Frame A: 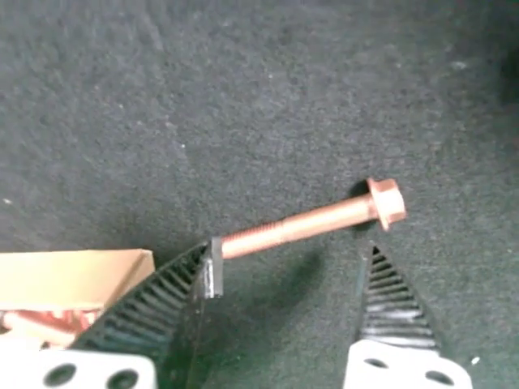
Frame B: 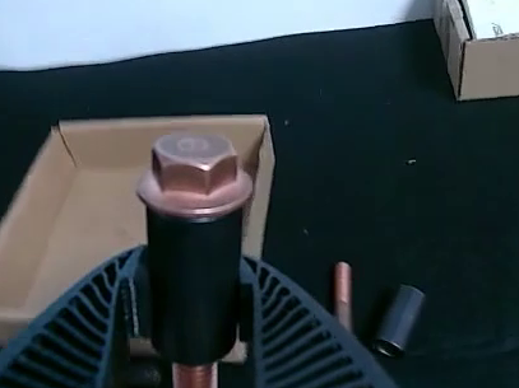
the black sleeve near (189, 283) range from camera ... 4.5 inches.
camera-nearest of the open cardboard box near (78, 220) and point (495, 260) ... Point (495, 260).
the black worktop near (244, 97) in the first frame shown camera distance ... 5.1 inches.
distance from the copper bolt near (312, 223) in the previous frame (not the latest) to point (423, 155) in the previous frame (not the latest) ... 1.9 inches.
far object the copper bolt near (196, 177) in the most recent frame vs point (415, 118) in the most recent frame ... Point (415, 118) in the most recent frame.
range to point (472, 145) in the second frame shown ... 15.4 inches.
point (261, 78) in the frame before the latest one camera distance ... 5.0 inches.
